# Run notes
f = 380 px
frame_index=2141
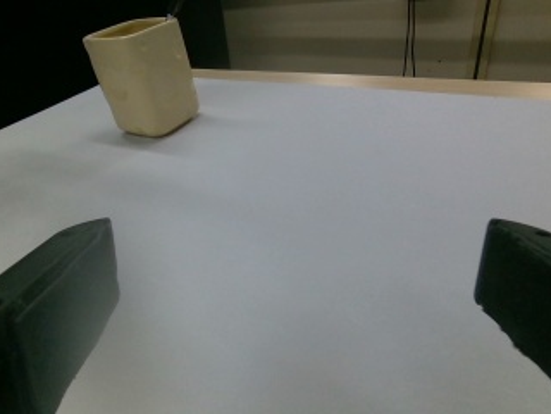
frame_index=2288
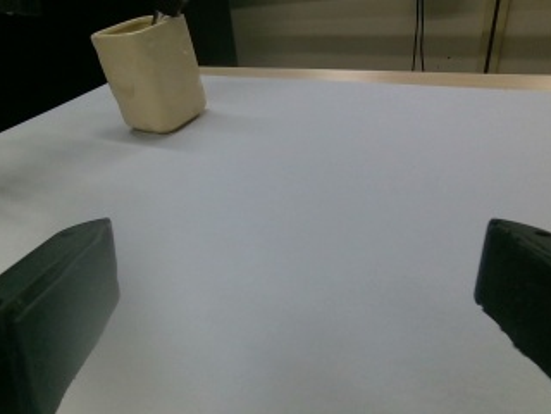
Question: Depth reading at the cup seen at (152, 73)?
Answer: Around 37.1 centimeters.

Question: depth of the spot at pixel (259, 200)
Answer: Around 28.2 centimeters.

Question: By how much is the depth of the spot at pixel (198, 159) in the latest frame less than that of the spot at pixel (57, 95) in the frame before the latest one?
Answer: 51.0 centimeters.

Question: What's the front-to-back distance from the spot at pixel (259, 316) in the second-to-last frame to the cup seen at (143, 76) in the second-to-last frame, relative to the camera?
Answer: Around 16.7 centimeters.

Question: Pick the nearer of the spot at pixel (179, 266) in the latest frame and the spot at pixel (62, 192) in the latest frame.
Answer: The spot at pixel (179, 266) in the latest frame.

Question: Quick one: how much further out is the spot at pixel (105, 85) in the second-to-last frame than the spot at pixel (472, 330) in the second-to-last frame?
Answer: Around 21.5 centimeters.

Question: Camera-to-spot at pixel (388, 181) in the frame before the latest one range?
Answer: Around 28.3 centimeters.

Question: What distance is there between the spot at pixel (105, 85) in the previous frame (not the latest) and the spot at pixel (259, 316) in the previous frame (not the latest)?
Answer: Around 32.0 centimeters.

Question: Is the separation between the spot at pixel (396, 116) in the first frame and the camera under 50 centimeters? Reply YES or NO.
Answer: YES.

